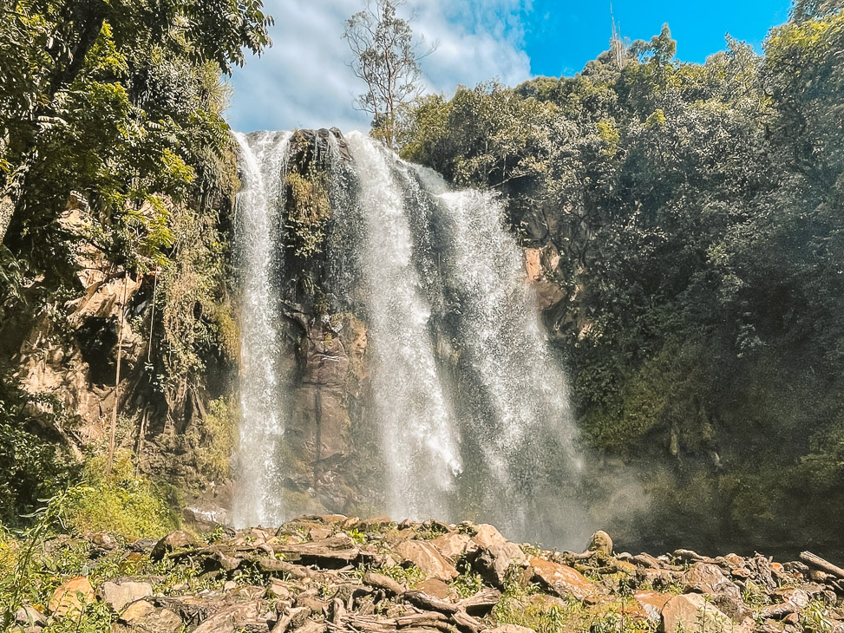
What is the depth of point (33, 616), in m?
3.408
